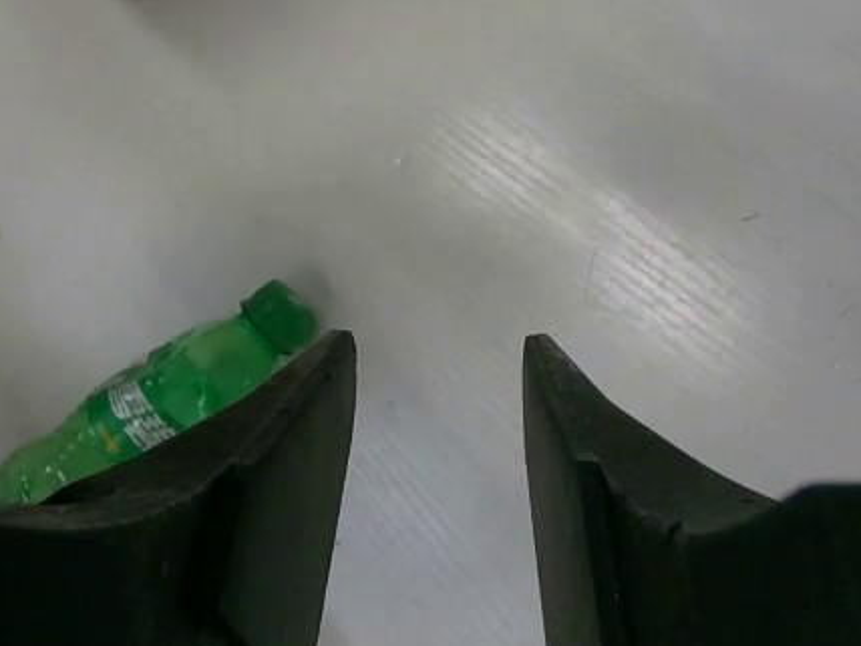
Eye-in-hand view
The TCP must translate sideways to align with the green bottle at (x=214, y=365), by 10.2 centimetres left.
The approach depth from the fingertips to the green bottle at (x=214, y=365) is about 9.5 centimetres.
